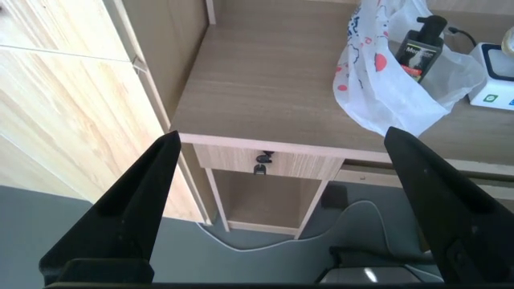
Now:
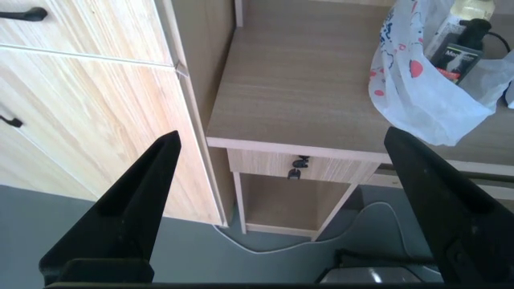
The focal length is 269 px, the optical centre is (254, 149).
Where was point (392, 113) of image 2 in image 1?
[353, 108]
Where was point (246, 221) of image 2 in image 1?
[228, 218]
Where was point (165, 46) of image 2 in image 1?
[118, 41]
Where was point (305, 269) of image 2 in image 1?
[287, 267]
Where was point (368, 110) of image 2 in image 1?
[332, 106]
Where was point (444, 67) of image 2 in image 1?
[406, 64]
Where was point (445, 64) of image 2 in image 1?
[407, 61]
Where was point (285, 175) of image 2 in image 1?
[252, 171]
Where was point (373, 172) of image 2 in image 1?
[338, 167]
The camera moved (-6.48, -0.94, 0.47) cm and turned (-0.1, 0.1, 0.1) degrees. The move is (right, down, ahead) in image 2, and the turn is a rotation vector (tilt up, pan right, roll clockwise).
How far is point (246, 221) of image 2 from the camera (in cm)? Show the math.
Match in image 1: (228, 218)
Lens distortion: small
With the camera's turn undone = (228, 218) rotated by (0.1, -0.1, -0.1) degrees = (228, 218)
Shift in x = 228 − 246 = -18 px
Pixels from centre = 228 − 254 = -26 px
Depth = (focal length × move right − pixels from centre × move ahead) / shift = (269 × (-6.48) − (-26) × 0.47) / (-18) = (-1743.12 − (-12.22)) / (-18) = -1730.9 / (-18) = 96.2 cm
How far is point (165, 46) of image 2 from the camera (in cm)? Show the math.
Match in image 1: (118, 41)
Lens distortion: small
With the camera's turn undone = (118, 41) rotated by (0.1, -0.1, -0.1) degrees = (117, 41)
Shift in x = 117 − 165 = -48 px
Pixels from centre = 117 − 254 = -137 px
Depth = (focal length × move right − pixels from centre × move ahead) / shift = (269 × (-6.48) − (-137) × 0.47) / (-48) = (-1743.12 − (-64.39)) / (-48) = -1678.73 / (-48) = 35.0 cm
